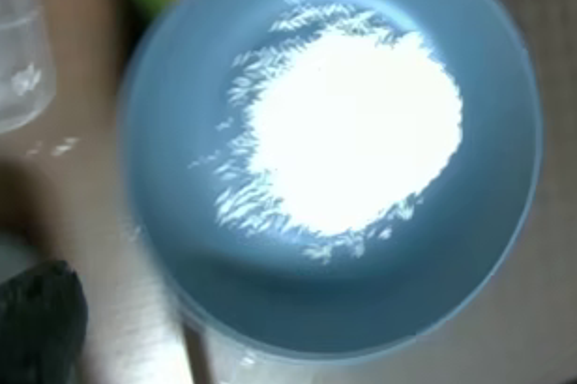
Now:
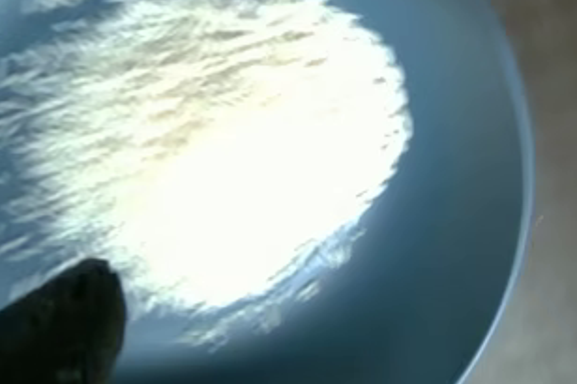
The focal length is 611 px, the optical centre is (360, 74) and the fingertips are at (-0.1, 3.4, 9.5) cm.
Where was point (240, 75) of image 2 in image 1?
[372, 87]
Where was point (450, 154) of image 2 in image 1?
[484, 156]
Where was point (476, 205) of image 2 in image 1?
[495, 194]
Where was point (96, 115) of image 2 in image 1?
[287, 96]
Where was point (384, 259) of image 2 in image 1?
[431, 223]
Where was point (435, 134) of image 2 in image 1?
[475, 143]
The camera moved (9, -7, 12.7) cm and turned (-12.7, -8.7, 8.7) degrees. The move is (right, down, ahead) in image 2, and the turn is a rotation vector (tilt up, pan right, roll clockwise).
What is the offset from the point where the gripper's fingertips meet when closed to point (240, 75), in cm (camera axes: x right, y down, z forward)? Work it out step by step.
Match in image 1: (372, 87)
Lens distortion: small
Without the rotation = (372, 87) rotated by (12.7, 8.7, -8.7) degrees = (458, -60)
Disparity in x = 458 - 240 = 218 px
Pixels from centre = 458 - 360 = 98 px
Depth = (focal length × move right - pixels from centre × move ahead) / disparity = (611 × 9 - 98 × 12.7) / 218 = (5499 - 1244.6) / 218 = 4254.4 / 218 = 19.5 cm
Right of the camera = (x - centre x) × depth / focal length = (240 - 360) × 19.5 / 611 = -3.8 cm
Down from the camera = (y - centre y) × depth / focal length = (75 - 74) × 19.5 / 611 = 0.0 cm
Offset = (right, down, depth) - fingertips = (-3.8, 0.0, 19.5) - (-0.1, 3.4, 9.5) = (-3.7, -3.4, 10.0) cm
Between the fingers? no
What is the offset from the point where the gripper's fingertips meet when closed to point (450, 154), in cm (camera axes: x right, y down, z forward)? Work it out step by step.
Match in image 1: (484, 156)
Lens distortion: small
Without the rotation = (484, 156) rotated by (12.7, 8.7, -8.7) degrees = (585, -7)
Disparity in y = -7 - 154 = -161 px
Pixels from centre = -7 - 74 = -81 px
Depth = (focal length × move down - pixels from centre × move ahead) / disparity = (611 × (-7) - (-81) × 12.7) / (-161) = (-4277 - (-1028.7)) / (-161) = -3248.3 / (-161) = 20.2 cm
Right of the camera = (x - centre x) × depth / focal length = (450 - 360) × 20.2 / 611 = 3.0 cm
Down from the camera = (y - centre y) × depth / focal length = (154 - 74) × 20.2 / 611 = 2.6 cm
Offset = (right, down, depth) - fingertips = (3.0, 2.6, 20.2) - (-0.1, 3.4, 9.5) = (3.1, -0.8, 10.7) cm
Between the fingers? no
